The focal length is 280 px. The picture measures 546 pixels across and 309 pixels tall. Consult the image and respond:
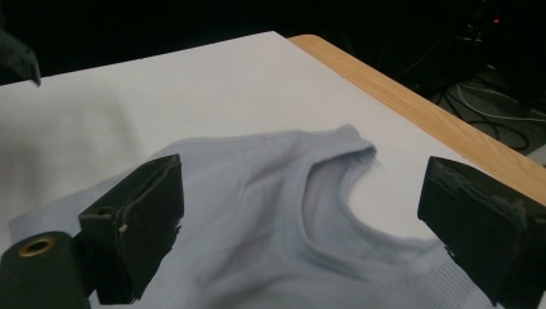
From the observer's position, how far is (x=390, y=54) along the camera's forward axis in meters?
1.42

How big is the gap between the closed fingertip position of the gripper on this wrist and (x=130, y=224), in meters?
0.07

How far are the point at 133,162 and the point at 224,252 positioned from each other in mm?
162

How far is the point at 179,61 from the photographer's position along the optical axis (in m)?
0.45

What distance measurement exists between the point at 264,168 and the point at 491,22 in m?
2.03

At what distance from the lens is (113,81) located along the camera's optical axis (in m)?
0.40

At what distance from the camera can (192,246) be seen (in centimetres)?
18.9

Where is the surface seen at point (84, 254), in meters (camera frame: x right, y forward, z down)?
(-0.042, 0.062, 0.022)

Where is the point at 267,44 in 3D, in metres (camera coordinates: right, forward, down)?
(-0.010, 0.507, -0.199)

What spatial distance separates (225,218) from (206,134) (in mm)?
145

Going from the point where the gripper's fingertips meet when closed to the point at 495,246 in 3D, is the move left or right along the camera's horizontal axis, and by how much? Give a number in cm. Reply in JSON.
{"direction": "right", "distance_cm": 4.3}

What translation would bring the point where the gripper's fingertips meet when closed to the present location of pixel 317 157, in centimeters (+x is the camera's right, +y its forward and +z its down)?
(3.1, 14.0, -0.3)

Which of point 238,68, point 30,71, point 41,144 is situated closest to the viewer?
point 30,71

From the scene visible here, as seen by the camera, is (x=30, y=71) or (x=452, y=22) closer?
(x=30, y=71)

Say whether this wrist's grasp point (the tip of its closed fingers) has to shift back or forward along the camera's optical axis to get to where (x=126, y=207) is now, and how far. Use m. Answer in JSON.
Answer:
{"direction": "back", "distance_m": 0.050}

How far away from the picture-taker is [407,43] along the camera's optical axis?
53.30 inches

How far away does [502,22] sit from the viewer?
1.63 m

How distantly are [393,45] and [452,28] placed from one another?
0.826ft

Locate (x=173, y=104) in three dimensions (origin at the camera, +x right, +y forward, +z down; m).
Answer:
(-0.129, 0.363, -0.064)

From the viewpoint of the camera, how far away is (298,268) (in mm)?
191

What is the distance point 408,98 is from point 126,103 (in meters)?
0.41

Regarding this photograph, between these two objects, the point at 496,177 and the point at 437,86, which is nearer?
the point at 496,177

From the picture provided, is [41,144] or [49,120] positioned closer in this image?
[41,144]

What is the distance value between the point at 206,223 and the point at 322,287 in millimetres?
90

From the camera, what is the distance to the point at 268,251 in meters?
0.20

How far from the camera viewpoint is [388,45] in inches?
55.18

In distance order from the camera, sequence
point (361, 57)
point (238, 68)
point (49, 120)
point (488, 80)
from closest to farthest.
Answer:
point (49, 120) → point (238, 68) → point (361, 57) → point (488, 80)
